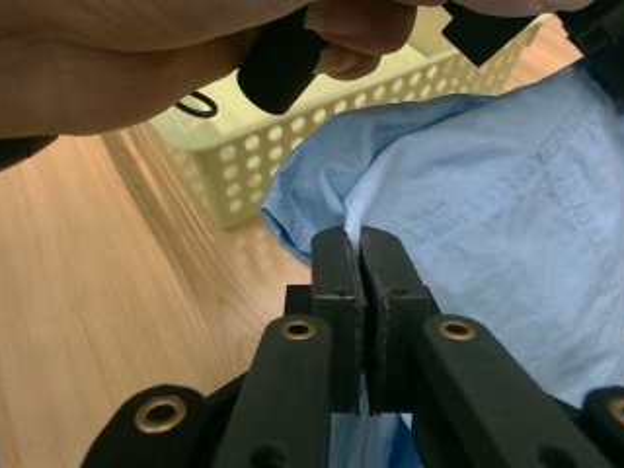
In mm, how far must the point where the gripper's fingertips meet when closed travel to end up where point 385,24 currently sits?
66

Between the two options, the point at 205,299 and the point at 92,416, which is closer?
the point at 92,416

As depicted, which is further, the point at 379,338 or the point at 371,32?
the point at 371,32

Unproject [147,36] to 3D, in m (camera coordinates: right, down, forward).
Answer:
(-0.032, -0.039, 0.083)

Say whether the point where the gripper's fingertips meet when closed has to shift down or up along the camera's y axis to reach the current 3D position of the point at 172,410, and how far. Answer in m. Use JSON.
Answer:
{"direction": "down", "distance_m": 0.017}

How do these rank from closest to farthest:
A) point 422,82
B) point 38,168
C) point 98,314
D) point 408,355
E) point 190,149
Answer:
point 408,355, point 190,149, point 98,314, point 422,82, point 38,168

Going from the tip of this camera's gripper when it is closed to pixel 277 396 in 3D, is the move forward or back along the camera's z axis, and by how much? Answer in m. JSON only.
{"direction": "back", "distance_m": 0.058}

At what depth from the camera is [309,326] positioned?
70 millimetres

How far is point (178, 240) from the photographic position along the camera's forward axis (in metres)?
0.279

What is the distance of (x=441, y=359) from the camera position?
62 millimetres

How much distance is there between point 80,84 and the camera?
9.0 cm

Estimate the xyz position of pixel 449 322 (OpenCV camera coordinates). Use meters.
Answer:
(0.023, 0.015, 0.070)

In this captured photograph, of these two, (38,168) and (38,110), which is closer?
(38,110)

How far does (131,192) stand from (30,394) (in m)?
0.142

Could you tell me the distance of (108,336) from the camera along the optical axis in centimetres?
24.0

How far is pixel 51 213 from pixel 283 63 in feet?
0.758

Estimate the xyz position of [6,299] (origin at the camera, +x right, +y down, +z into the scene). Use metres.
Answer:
(-0.182, 0.039, 0.253)

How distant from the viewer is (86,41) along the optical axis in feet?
0.271

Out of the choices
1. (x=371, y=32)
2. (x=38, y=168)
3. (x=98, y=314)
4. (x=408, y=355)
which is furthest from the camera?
(x=38, y=168)

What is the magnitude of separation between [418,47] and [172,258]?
256 millimetres

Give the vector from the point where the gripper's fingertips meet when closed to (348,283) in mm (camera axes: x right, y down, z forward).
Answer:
(-3, 3, -32)

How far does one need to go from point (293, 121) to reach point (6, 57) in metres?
0.170

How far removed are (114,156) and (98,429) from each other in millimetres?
199

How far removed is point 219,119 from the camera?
35.5 centimetres

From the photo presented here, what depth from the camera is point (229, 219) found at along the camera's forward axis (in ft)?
0.904

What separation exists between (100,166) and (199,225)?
0.100m

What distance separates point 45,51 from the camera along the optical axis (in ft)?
0.268
